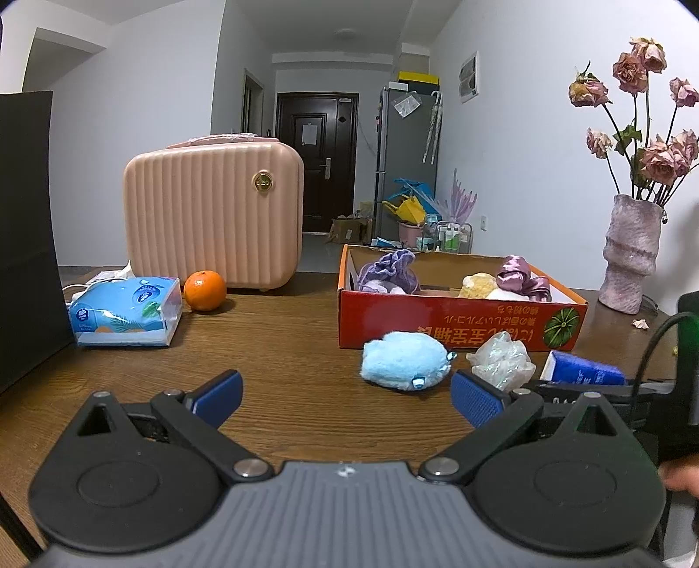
1. Depth reading at the spot at pixel (x=557, y=124) (millimetres)? Tell me briefly.
The distance between the lens and the spot at pixel (x=557, y=124) is 991 mm.
2. Along the viewing direction, how far away is the spot at pixel (x=425, y=140) (millimetres)? Tell me briefly.
From the viewpoint of this photo, the spot at pixel (x=425, y=140) is 2751 mm away.
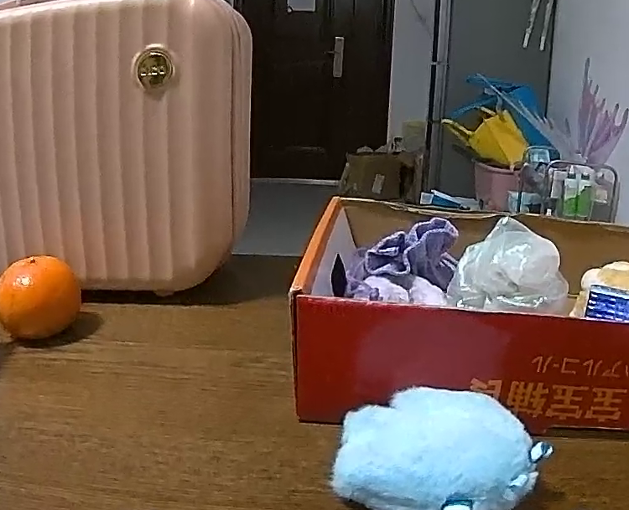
3. Depth reading at the spot at pixel (x=293, y=11) (millimetres)? Tell me briefly.
The distance between the lens and the spot at pixel (x=293, y=11) is 4484 mm.
4. Along the viewing direction, how far away is the spot at pixel (x=298, y=12) (millimetres)? Tell me briefly.
From the viewpoint of this photo, the spot at pixel (x=298, y=12) is 4486 mm away.
